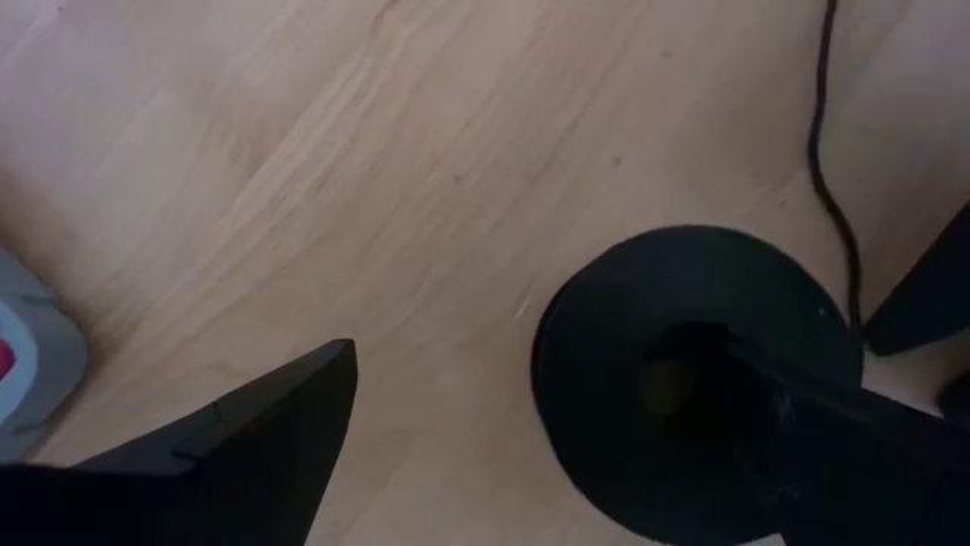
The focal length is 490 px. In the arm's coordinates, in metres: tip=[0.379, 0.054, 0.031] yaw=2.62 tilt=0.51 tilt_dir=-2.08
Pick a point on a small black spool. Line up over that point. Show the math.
Small black spool: pixel (694, 310)
Going straight down, the gripper lands at: (527, 362)
Gap right in the picture ≈ 0.037 m
Gap up in the picture ≈ 0.012 m
Picture right, in the arm's axes = (cos(yaw), sin(yaw)) = (cos(2.62), sin(2.62)) = (-0.867, 0.498)
Picture up, in the arm's axes = (-sin(yaw), cos(yaw)) = (-0.498, -0.867)
Move = gap right * picture right + gap up * picture up = 0.037 * (-0.867, 0.498) + 0.012 * (-0.498, -0.867) = (-0.038, 0.008) m
Target = tip + move = (0.379, 0.054) + (-0.038, 0.008) = (0.341, 0.062) m
Length of the move = sqrt((-0.038)^2 + 0.008^2) = 0.039 m
Lined up before the move (within 0.02 m)? 0.039 >= 0.02, so no
